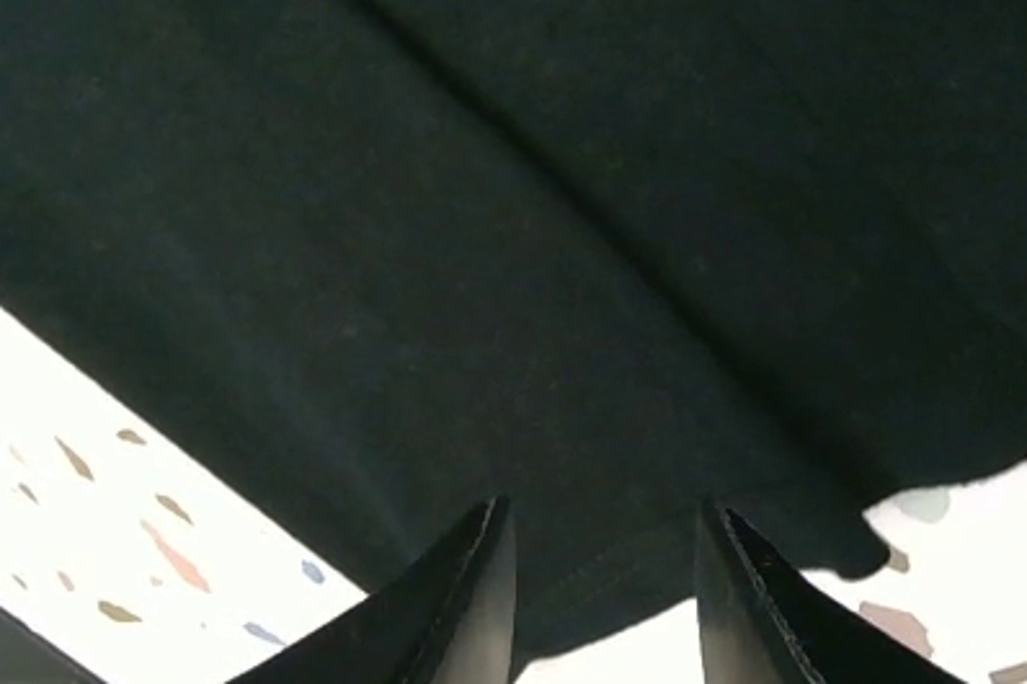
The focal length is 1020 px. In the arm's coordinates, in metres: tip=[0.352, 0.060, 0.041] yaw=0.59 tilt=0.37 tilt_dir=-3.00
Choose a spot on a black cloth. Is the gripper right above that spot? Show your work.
Black cloth: pixel (605, 145)
Where the gripper would land: (662, 398)
Offset right in the picture ≈ -0.011 m
Offset up in the picture ≈ 0.043 m
Picture right, in the arm's axes = (cos(yaw), sin(yaw)) = (cos(0.59), sin(0.59)) = (0.831, 0.556)
Picture up, in the arm's axes = (-sin(yaw), cos(yaw)) = (-0.556, 0.831)
Move = offset right × picture right + offset up × picture up = -0.011 × (0.831, 0.556) + 0.043 × (-0.556, 0.831) = (-0.033, 0.030) m
Goal = tip + move = (0.352, 0.060) + (-0.033, 0.030) = (0.319, 0.090) m
Length of the move = √((-0.033)² + 0.030²) = 0.045 m
Lined up (within 0.02 m)? 0.045 ≥ 0.02, so no
